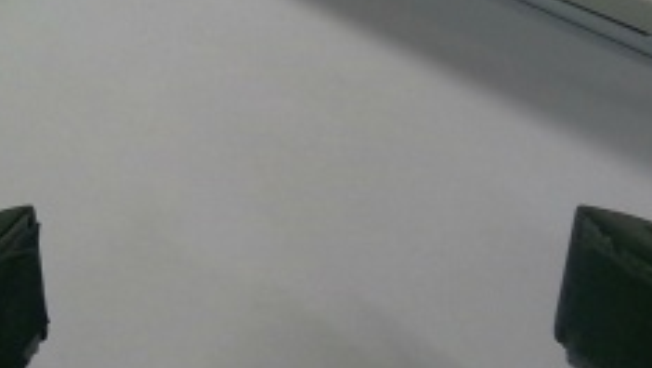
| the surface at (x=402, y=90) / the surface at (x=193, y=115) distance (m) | 0.06 |
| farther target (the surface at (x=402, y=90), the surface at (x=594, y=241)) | surface at (x=402, y=90) |
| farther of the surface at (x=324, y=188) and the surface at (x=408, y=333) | surface at (x=324, y=188) |
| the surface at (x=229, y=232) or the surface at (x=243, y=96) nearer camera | surface at (x=229, y=232) |
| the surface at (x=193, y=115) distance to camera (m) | 0.17 |
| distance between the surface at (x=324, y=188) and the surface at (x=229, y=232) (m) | 0.03 |
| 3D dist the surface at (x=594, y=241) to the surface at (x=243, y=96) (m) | 0.11 |
